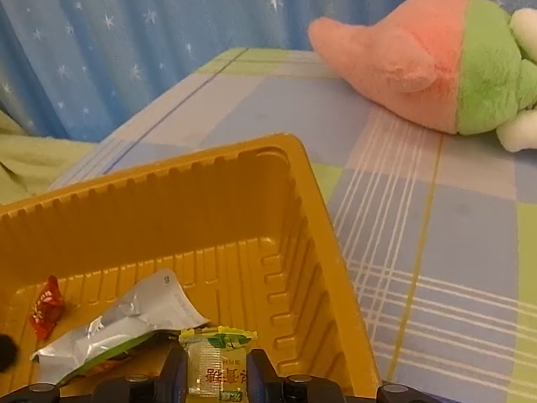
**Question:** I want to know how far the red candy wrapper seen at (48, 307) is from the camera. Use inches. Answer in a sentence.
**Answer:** I'd estimate 11.5in.

